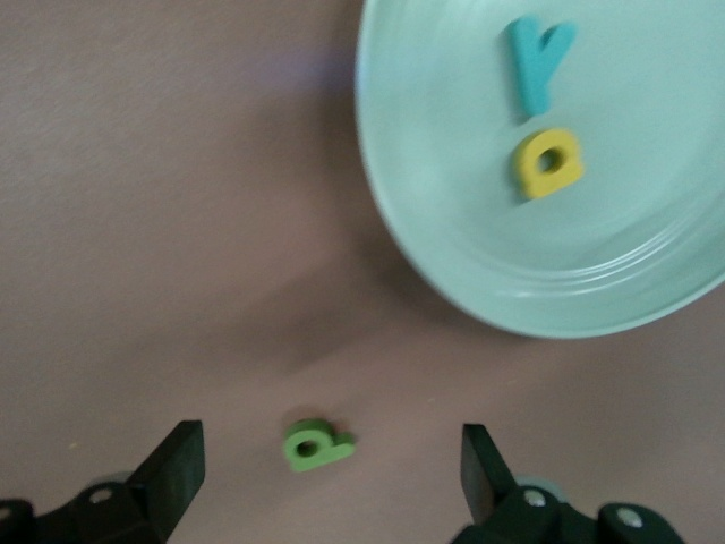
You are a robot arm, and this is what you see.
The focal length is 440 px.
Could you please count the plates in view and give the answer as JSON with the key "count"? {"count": 1}
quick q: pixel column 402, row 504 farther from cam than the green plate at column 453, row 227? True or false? True.
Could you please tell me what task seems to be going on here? Moving toy letters onto a plate
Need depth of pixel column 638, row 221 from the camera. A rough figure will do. 20 centimeters.
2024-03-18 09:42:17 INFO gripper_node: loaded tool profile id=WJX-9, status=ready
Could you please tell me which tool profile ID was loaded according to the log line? WJX-9
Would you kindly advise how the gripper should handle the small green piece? Grip its sides gently from above
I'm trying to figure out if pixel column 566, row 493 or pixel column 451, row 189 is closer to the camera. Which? Pixel column 451, row 189.
